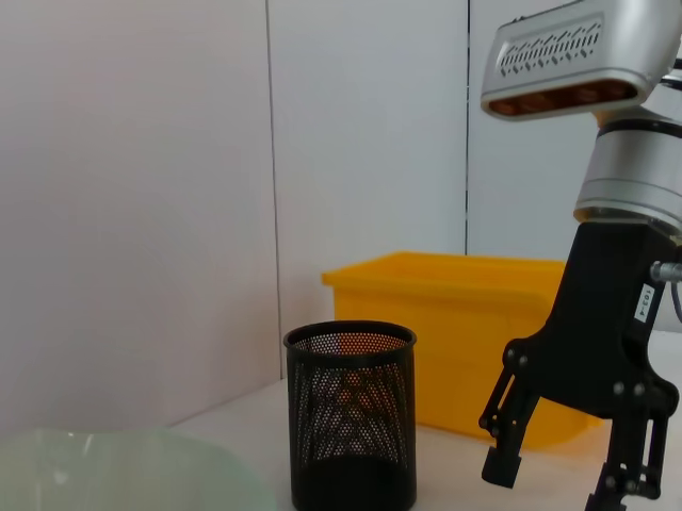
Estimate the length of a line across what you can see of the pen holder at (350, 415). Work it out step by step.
Actual size ≈ 7.6 cm
Edge pixels: (289, 415), (415, 415)
Size in the image = 415 − 289 = 126 px
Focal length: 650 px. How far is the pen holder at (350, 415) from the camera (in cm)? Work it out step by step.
Distance from the camera = focal length × actual size ÷ size in the image = 650 × 7.6 ÷ 126 = 39.2 cm
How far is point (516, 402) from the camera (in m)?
0.31
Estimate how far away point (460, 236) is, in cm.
93.0
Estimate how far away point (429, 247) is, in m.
0.86
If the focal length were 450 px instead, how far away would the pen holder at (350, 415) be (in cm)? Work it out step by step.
Distance from the camera = focal length × actual size ÷ size in the image = 450 × 7.6 ÷ 126 = 27.1 cm
